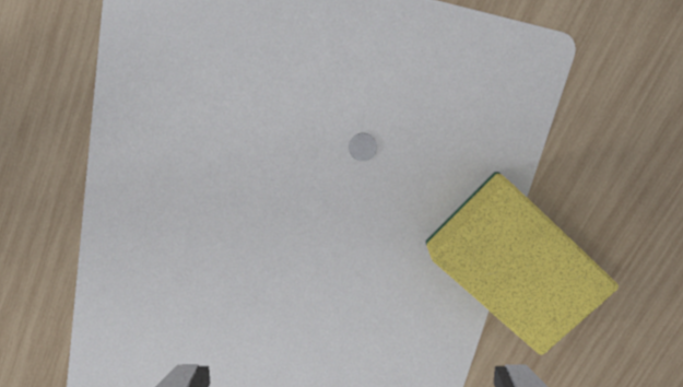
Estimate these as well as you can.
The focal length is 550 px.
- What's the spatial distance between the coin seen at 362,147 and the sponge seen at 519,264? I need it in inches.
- My estimate is 4.9 inches.
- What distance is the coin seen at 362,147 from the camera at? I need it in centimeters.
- Depth: 35.7 centimeters.
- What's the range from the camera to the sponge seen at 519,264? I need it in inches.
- 13.6 inches or so.
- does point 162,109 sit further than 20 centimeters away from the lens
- yes
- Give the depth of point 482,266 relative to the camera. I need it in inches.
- 13.6 inches from the camera.
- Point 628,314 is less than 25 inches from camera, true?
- yes
